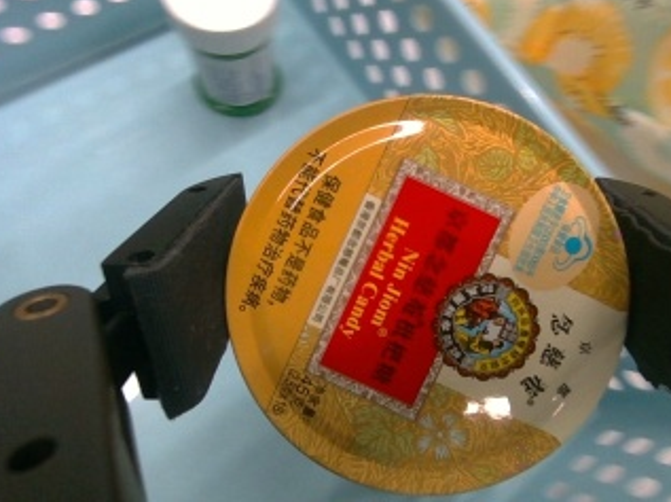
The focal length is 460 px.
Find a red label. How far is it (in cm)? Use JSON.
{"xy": [432, 242], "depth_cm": 7.3}
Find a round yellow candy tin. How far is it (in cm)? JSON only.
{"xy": [426, 278], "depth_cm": 7.3}
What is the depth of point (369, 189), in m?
0.073
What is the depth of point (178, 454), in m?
0.173
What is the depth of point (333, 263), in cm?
7.3
